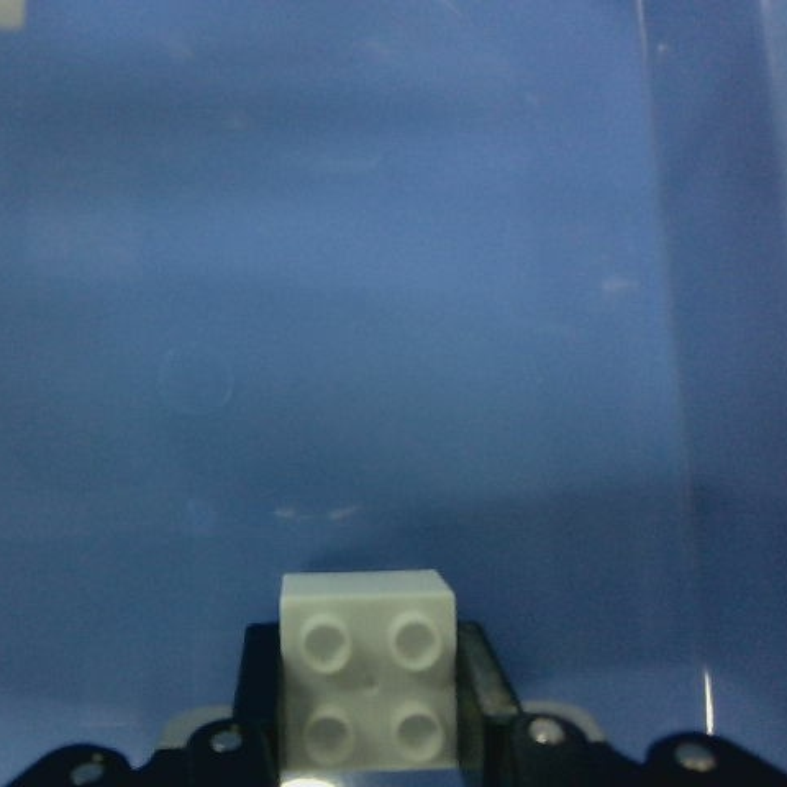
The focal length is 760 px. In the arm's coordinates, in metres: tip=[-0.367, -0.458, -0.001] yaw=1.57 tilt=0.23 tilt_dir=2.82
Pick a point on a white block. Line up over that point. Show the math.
White block: at (368, 635)
Going straight down, the gripper lands at: (363, 668)
Gap right in the image: about -0.003 m
Gap up in the image: about 0.012 m
Image right, in the arm's axes = (cos(yaw), sin(yaw)) = (cos(1.57), sin(1.57)) = (0.001, 1.000)
Image up, in the arm's axes = (-sin(yaw), cos(yaw)) = (-1.000, 0.001)
Move = gap right * image right + gap up * image up = -0.003 * (0.001, 1.000) + 0.012 * (-1.000, 0.001) = (-0.012, -0.003) m
Target = tip + move = (-0.367, -0.458) + (-0.012, -0.003) = (-0.379, -0.461) m
Distance to move = sqrt((-0.012)^2 + (-0.003)^2) = 0.012 m
Lined up already (within 0.02 m)? 0.012 < 0.02, so yes
